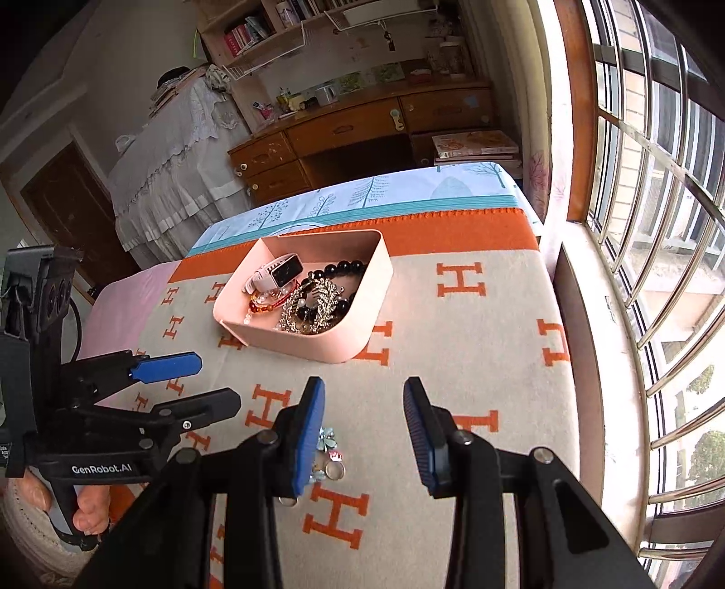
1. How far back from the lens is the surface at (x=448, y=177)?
~38 cm
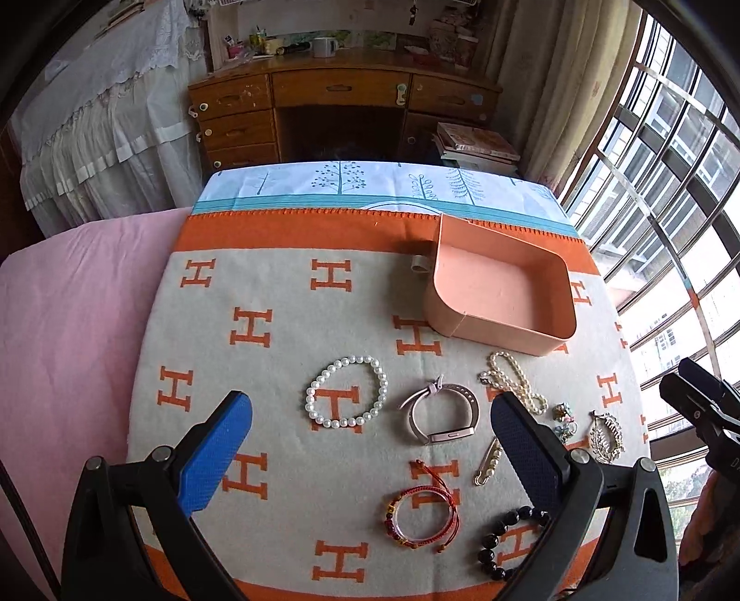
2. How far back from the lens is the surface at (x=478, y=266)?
~34 cm
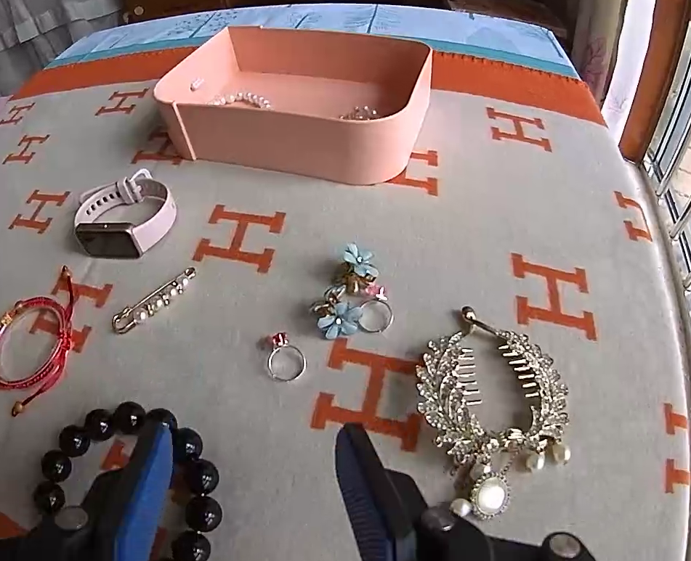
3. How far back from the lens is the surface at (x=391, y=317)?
~21 cm
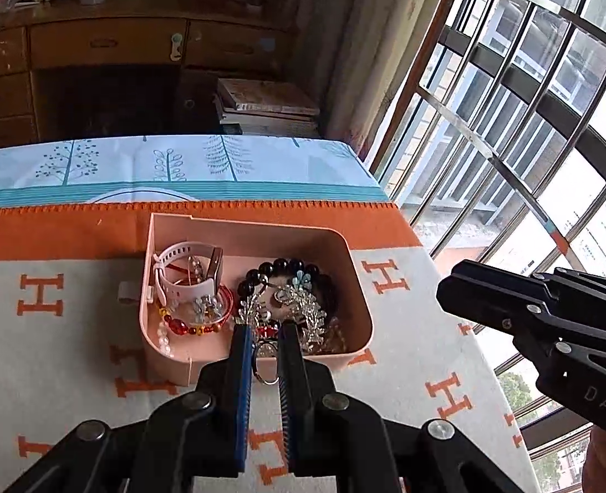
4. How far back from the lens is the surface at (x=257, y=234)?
~31 cm
